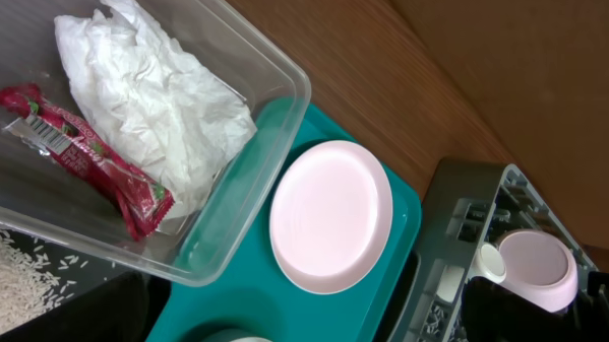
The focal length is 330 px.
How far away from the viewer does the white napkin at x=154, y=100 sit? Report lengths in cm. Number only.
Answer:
26.9
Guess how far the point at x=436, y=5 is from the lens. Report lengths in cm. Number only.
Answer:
43.7
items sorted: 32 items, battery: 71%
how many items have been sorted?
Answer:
32 items
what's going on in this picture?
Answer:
a view down onto a wooden table with a clear plastic bin holding a crumpled white tissue and a red wrapper, a pale pink plate on a teal tray, and a grey crate with pink and white items in it.
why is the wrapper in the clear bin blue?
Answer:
it isn't blue, the wrapper is red.
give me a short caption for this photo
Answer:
a pink plate on a teal tray between a clear bin and a grey crate.
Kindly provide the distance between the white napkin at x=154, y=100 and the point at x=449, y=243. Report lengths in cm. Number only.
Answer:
41.3
